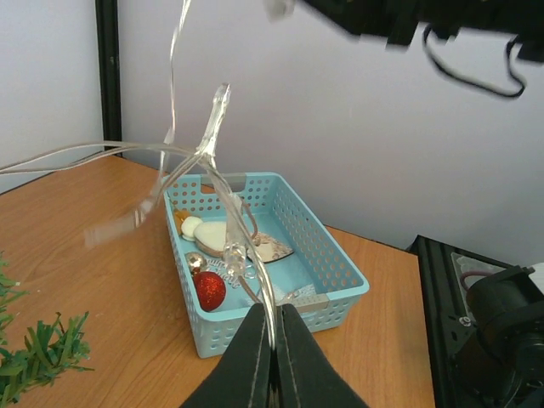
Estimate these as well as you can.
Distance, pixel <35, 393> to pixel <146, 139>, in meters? 0.581 meters
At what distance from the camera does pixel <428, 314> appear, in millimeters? 493 millimeters
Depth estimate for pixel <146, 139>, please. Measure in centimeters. 78.2 centimeters
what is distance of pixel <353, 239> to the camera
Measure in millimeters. 629 millimeters
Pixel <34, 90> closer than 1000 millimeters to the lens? yes
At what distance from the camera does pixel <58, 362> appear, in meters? 0.138 meters
